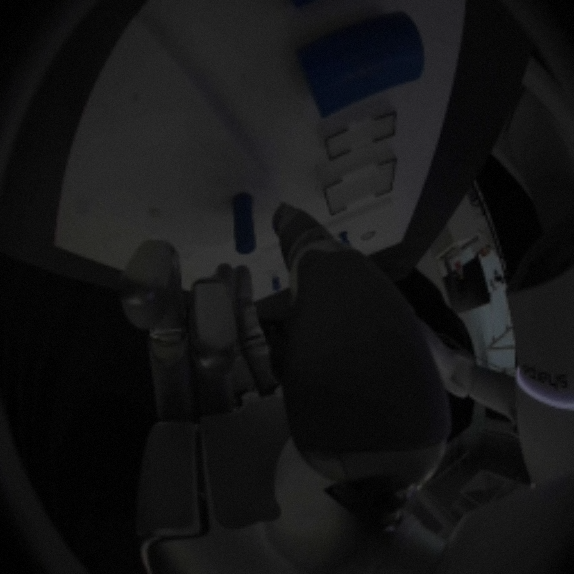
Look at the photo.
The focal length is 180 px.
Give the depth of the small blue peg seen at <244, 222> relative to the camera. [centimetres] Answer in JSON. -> {"answer_cm": 13}
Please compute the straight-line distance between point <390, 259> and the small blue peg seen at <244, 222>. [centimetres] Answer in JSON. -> {"answer_cm": 40}
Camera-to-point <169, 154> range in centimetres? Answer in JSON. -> {"answer_cm": 9}
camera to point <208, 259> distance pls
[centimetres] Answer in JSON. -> {"answer_cm": 22}
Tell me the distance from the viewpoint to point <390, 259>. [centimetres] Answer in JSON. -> {"answer_cm": 41}
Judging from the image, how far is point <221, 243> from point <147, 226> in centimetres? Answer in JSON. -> {"answer_cm": 8}
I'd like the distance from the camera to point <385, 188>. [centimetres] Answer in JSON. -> {"answer_cm": 15}
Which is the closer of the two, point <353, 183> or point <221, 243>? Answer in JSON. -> {"answer": "point <353, 183>"}
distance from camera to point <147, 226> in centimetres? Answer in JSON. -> {"answer_cm": 14}
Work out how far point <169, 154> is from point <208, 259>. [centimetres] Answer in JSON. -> {"answer_cm": 14}
